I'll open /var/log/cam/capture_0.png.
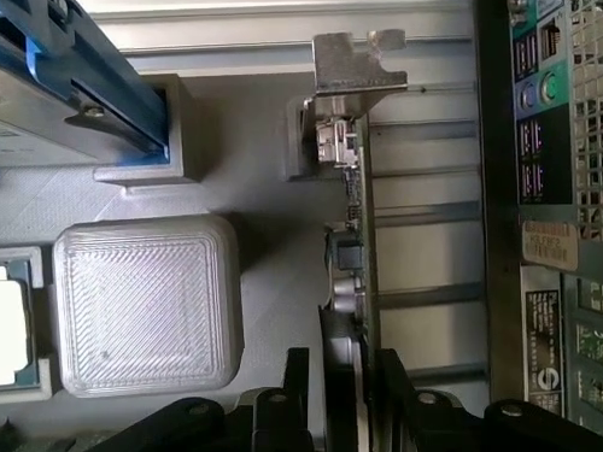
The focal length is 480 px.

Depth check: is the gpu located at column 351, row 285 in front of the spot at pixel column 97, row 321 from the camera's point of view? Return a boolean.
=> false
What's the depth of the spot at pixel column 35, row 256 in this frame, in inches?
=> 7.8
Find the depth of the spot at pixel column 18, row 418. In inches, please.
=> 8.2
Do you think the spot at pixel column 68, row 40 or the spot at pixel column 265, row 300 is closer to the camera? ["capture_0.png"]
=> spot at pixel column 68, row 40
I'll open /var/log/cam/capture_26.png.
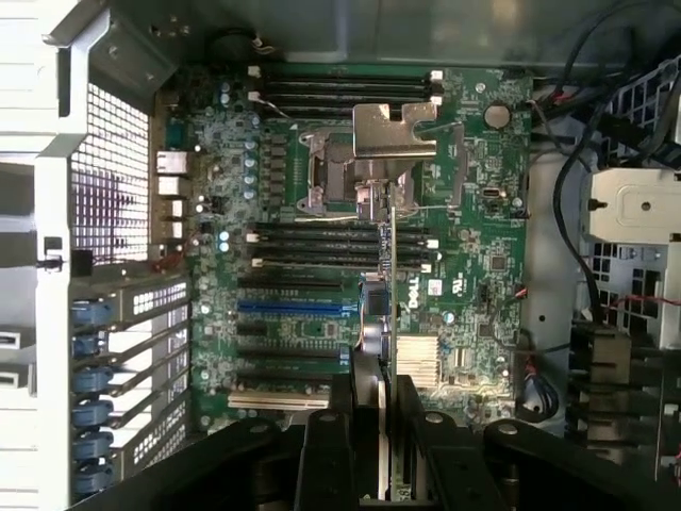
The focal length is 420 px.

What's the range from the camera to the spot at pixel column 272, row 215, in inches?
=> 14.0
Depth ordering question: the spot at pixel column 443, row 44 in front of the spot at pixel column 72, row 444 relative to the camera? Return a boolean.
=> false
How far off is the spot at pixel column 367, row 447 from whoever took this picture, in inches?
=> 4.9
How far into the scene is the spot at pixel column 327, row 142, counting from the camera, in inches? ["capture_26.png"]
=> 13.7
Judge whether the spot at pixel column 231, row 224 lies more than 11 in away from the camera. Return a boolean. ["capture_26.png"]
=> true
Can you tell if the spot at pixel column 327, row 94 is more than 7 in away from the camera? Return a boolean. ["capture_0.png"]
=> false
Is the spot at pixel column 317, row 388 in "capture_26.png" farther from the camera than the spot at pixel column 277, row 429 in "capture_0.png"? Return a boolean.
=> true
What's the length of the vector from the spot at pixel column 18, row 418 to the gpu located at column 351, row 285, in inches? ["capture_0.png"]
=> 6.5
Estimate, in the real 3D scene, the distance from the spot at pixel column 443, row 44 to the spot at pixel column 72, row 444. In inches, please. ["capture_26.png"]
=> 13.9
